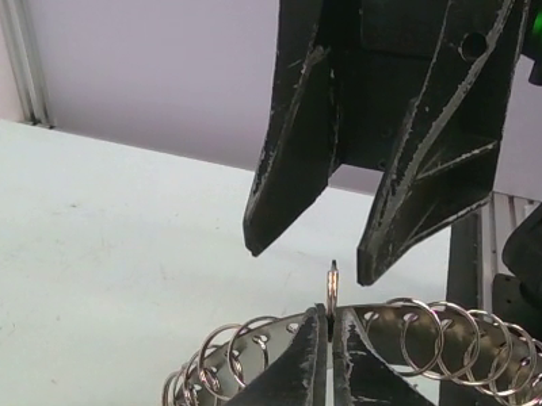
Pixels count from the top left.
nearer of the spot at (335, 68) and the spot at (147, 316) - The spot at (335, 68)
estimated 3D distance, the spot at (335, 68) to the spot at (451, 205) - 70 millimeters
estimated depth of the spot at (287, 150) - 188 millimeters
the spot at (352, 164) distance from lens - 235 millimeters
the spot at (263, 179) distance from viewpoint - 181 millimeters
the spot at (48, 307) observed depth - 535 millimeters
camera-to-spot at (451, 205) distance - 198 millimeters
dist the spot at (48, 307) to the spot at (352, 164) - 410 millimeters
